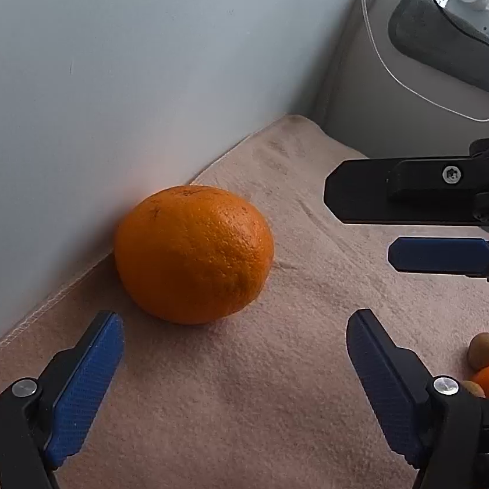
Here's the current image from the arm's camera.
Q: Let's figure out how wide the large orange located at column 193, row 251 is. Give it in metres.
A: Around 0.069 m.
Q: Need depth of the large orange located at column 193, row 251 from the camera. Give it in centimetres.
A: Around 13.7 cm.
